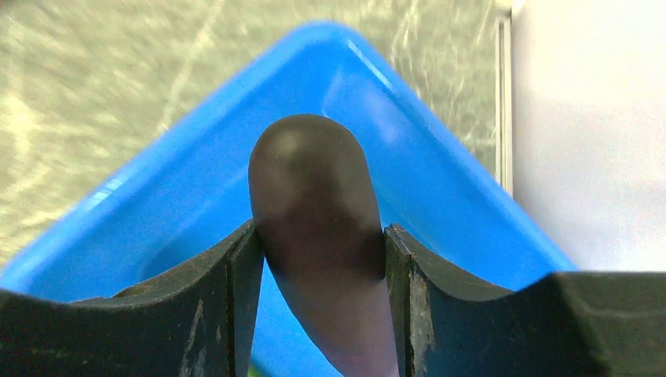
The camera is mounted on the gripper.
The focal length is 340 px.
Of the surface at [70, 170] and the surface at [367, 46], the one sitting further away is the surface at [70, 170].
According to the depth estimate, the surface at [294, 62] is 260 mm from the camera.
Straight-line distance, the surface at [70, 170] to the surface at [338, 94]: 262 mm.
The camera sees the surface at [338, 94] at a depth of 318 mm.
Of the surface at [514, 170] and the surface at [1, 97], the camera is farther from the surface at [514, 170].
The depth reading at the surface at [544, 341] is 40 mm.
